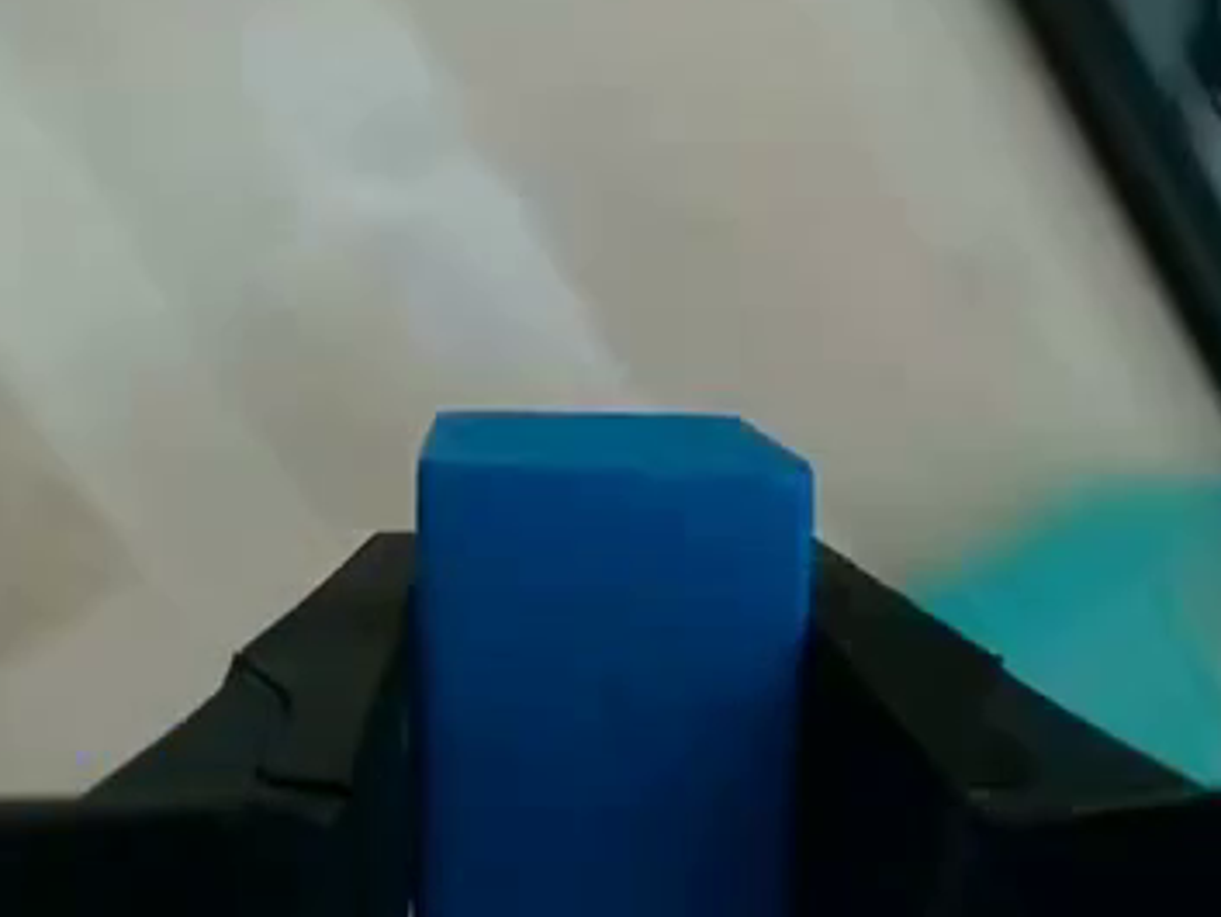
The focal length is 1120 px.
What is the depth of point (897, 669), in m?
0.075
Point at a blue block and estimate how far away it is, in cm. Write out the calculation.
Pixel: (613, 527)
Endpoints: (416, 705), (793, 705)
Apparent span = 793 - 416 = 377 px
True span: about 2.8 cm
Distance = focal length * true span / apparent span = 1120 * 2.8 / 377 = 8.3 cm
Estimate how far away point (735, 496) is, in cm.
7.9
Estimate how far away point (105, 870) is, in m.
0.035
